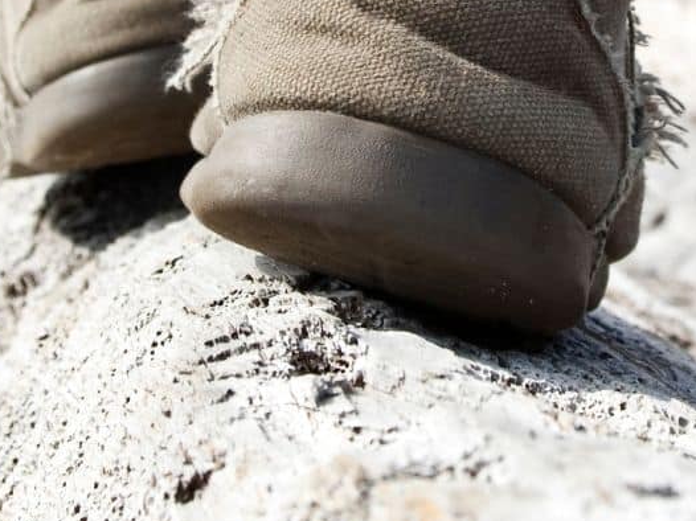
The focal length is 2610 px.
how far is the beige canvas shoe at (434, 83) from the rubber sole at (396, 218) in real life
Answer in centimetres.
4.0 centimeters
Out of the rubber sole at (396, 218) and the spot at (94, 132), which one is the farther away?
the spot at (94, 132)
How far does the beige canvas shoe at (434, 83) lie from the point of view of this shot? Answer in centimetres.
72.3 centimeters
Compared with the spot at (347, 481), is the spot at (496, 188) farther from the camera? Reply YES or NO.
YES
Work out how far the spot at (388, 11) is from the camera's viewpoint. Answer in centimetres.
73.2 centimeters
